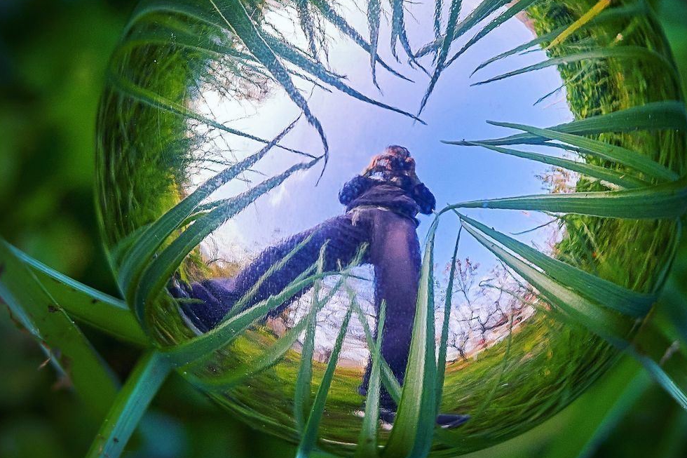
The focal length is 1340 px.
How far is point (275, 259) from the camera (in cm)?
22.1
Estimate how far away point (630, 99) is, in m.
0.236
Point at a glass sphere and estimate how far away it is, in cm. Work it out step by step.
Position in the image: (389, 153)
Opposite edges: (101, 211), (681, 95)
Apparent size = √((681 - 101)² + (211 - 95)²) = 591 px
Physical size ≈ 10.0 cm
Distance from the camera = focal length × physical size / apparent size = 1340 × 10.0 / 591 = 22.7 cm
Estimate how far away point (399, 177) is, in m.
0.215
